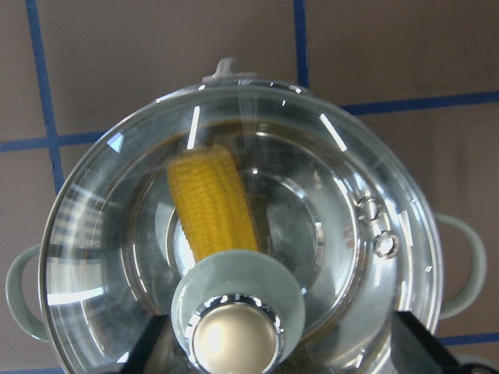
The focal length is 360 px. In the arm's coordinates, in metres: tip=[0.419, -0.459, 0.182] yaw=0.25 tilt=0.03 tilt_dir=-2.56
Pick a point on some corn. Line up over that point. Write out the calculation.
Corn: pixel (207, 190)
Going straight down, the gripper lands at: (278, 312)
Error right in the image ≈ -0.044 m
Error up in the image ≈ 0.048 m
Image right, in the arm's axes = (cos(yaw), sin(yaw)) = (cos(0.25), sin(0.25)) = (0.969, 0.247)
Image up, in the arm's axes = (-sin(yaw), cos(yaw)) = (-0.247, 0.969)
Move = error right * image right + error up * image up = -0.044 * (0.969, 0.247) + 0.048 * (-0.247, 0.969) = (-0.054, 0.036) m
Goal = tip + move = (0.419, -0.459) + (-0.054, 0.036) = (0.365, -0.423) m
Length of the move = sqrt((-0.054)^2 + 0.036^2) = 0.065 m
Already lined up (within 0.02 m)? 0.065 >= 0.02, so no
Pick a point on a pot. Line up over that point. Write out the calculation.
Pot: pixel (341, 222)
Going straight down, the gripper lands at: (278, 312)
Error right in the image ≈ 0.052 m
Error up in the image ≈ 0.020 m
Image right, in the arm's axes = (cos(yaw), sin(yaw)) = (cos(0.25), sin(0.25)) = (0.969, 0.247)
Image up, in the arm's axes = (-sin(yaw), cos(yaw)) = (-0.247, 0.969)
Move = error right * image right + error up * image up = 0.052 * (0.969, 0.247) + 0.020 * (-0.247, 0.969) = (0.045, 0.032) m
Goal = tip + move = (0.419, -0.459) + (0.045, 0.032) = (0.464, -0.427) m
Length of the move = sqrt(0.045^2 + 0.032^2) = 0.055 m
Already lined up (within 0.02 m)? 0.055 >= 0.02, so no
